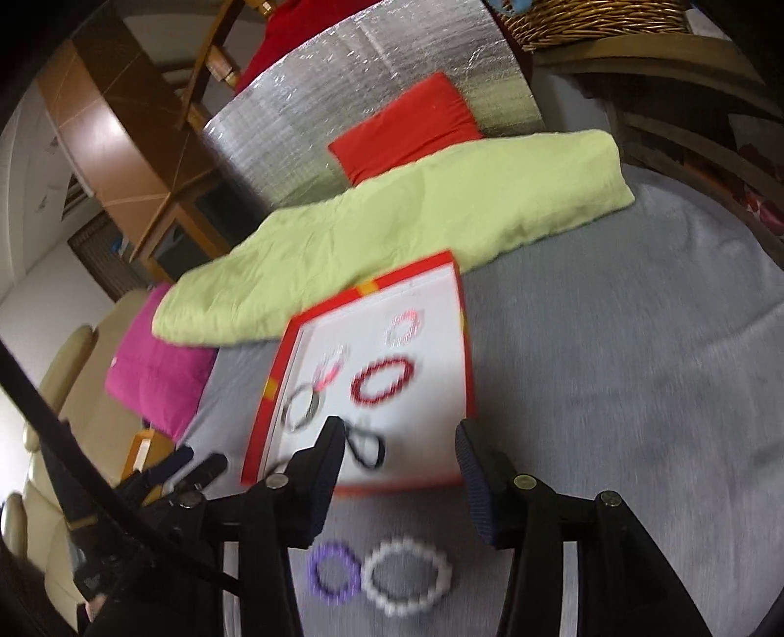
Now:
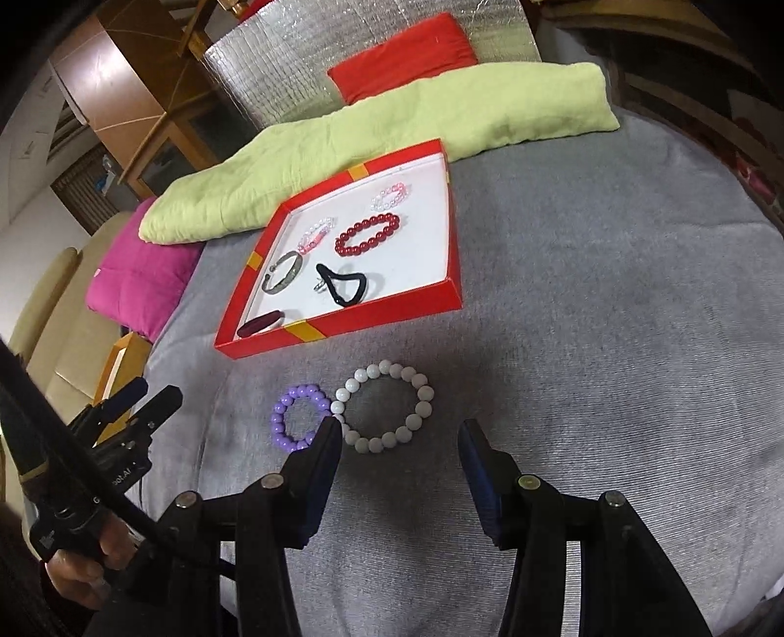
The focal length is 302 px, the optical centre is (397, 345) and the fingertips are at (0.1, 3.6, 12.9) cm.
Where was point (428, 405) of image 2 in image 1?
[447, 583]
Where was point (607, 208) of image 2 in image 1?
[631, 336]
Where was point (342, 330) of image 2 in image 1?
[365, 493]
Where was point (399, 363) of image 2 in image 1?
[420, 540]
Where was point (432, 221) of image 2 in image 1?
[448, 371]
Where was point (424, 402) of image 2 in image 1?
[444, 581]
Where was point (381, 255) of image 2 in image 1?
[398, 410]
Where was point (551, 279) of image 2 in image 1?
[570, 444]
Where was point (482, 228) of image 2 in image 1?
[500, 378]
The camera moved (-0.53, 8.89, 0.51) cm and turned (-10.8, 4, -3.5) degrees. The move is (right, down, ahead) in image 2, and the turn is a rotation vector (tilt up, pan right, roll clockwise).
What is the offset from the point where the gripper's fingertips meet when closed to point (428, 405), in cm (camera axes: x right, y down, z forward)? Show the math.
In image 1: (447, 583)
Lens distortion: too large to triangulate
Depth: about 17.2 cm
Right of the camera = (x - centre x) * depth / focal length = (428 - 397) * 17.2 / 302 = 1.8 cm
Down from the camera = (y - centre y) * depth / focal length = (405 - 345) * 17.2 / 302 = 3.4 cm
From the fingertips = (right, down, depth) - fingertips = (1.8, 3.4, 17.2) - (0.1, 3.6, 12.9) = (1.7, -0.2, 4.3) cm
If I closed now, would that point be between the fingertips? no
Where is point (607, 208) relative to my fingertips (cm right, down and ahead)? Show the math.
In image 1: (631, 336)
Lens distortion: too large to triangulate
Depth: about 20.0 cm
Right of the camera: about 18.8 cm
Down from the camera: about -12.2 cm
From the fingertips = (right, down, depth) - fingertips = (18.8, -12.2, 20.0) - (0.1, 3.6, 12.9) = (18.7, -15.8, 7.1) cm
If I closed now, would that point be between the fingertips? no
